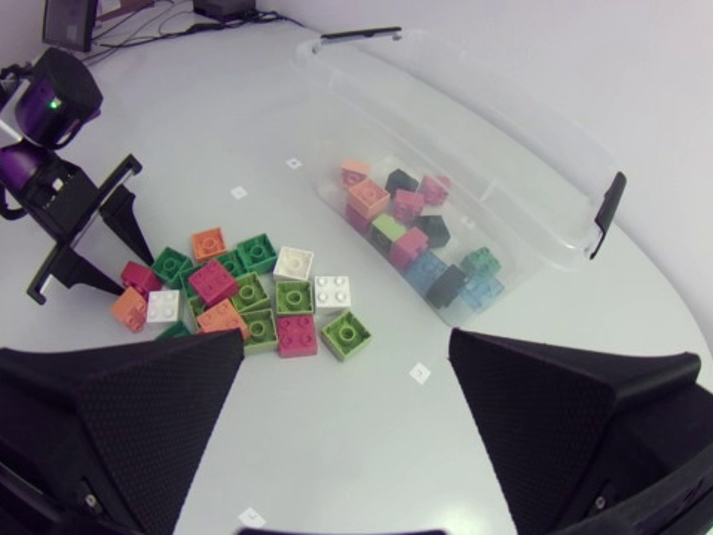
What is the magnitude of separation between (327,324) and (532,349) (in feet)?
0.819

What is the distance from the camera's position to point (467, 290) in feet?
0.881

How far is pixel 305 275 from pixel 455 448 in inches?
8.21

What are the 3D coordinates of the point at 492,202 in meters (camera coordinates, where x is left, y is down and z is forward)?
(-0.078, -0.036, 0.180)

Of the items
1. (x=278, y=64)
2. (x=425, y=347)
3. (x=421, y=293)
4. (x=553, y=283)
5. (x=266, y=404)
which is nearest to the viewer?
(x=266, y=404)

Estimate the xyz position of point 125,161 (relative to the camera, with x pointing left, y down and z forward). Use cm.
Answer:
(21.2, -9.5, 24.6)

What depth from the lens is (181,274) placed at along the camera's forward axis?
0.284 m

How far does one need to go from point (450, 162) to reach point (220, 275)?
198 millimetres

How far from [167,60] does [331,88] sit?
626 mm

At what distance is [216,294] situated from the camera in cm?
26.0

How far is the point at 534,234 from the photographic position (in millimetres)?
167

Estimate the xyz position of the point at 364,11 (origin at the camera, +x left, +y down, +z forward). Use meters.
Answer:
(-0.021, -0.564, 0.591)

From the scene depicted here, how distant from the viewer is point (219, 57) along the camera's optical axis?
583mm

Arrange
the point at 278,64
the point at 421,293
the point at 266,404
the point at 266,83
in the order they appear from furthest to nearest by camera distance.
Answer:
the point at 278,64 → the point at 266,83 → the point at 421,293 → the point at 266,404

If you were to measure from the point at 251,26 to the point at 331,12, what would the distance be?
237mm

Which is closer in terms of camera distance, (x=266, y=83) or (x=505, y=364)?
(x=505, y=364)

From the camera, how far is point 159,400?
0.056 metres

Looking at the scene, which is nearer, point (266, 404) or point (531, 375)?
point (531, 375)

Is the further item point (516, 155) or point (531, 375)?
point (516, 155)

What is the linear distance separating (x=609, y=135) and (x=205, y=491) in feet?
2.285

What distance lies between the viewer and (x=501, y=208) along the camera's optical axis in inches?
6.96

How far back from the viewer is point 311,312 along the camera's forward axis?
286 millimetres

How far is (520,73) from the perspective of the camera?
0.465 m
